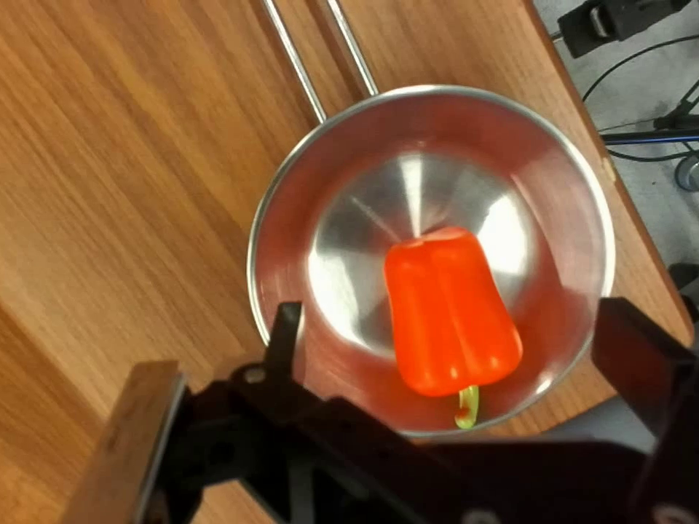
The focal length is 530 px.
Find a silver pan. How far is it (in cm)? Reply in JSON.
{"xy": [364, 219], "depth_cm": 22.1}
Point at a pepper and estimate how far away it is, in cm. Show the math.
Pixel: (451, 321)
Endpoints: (411, 240), (474, 389)
Span in the image = √((474 − 411)² + (389 − 240)²) = 162 px
Physical span ≈ 5.9 cm
Depth = focal length × physical span / span in the image = 530 × 5.9 / 162 = 19.3 cm
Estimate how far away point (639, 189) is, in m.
0.991
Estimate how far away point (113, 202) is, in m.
0.227
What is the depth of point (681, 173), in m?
0.967
